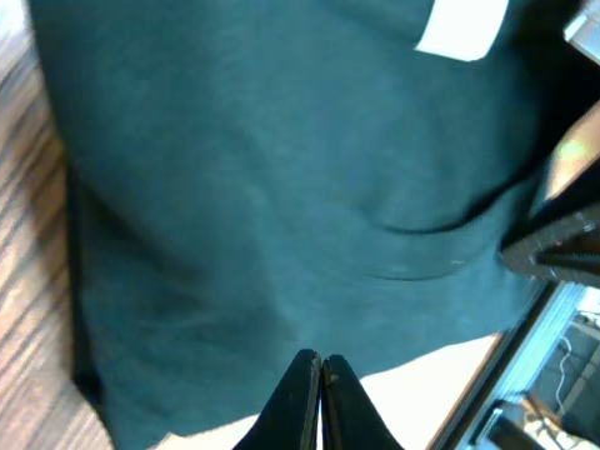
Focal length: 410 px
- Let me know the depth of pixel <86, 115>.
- around 4.9 inches
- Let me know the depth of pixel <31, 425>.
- around 6.2 inches
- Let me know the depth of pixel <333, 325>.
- around 8.2 inches
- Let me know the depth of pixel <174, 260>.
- around 6.1 inches
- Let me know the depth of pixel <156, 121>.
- around 5.2 inches
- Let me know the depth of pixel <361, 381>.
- around 10.0 inches
